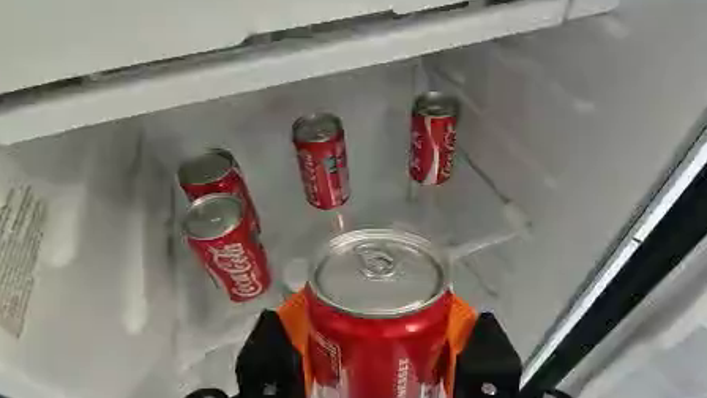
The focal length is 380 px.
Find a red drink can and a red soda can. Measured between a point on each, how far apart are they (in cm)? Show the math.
Red drink can: pixel (436, 111), depth ≈ 42.6 cm
Red soda can: pixel (321, 146), depth ≈ 40.1 cm
Offset across the image ≈ 13.3 cm
Depth offset = 42.6 − 40.1 = 2.5 cm
Straight-line distance = √(offset across the image² + depth offset²) = √(13.3² + 2.5²) = 13.5 cm
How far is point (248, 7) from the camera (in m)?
0.17
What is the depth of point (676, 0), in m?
0.23
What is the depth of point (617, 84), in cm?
28.6
